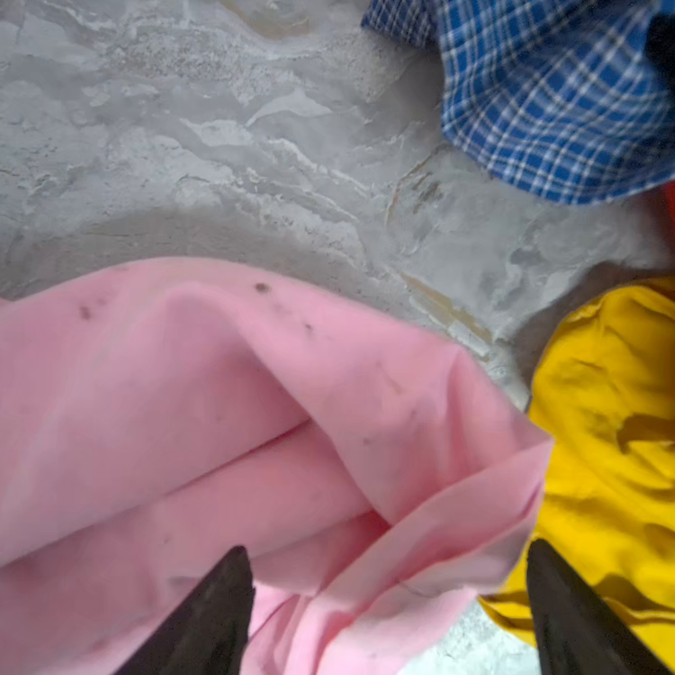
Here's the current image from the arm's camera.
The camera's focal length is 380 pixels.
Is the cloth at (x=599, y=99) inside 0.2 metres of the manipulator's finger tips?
Yep.
